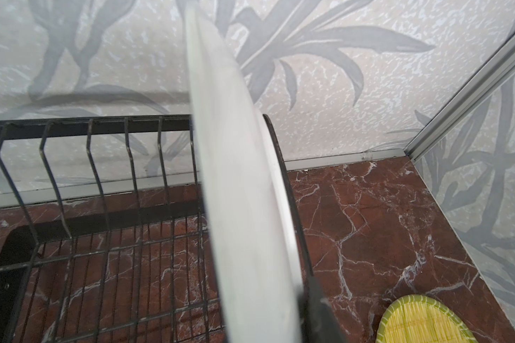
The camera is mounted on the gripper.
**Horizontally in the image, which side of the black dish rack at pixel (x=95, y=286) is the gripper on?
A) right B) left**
A

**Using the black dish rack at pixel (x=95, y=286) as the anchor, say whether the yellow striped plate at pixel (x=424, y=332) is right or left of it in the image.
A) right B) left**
A

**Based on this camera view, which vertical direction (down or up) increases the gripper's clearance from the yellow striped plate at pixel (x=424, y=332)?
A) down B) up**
B

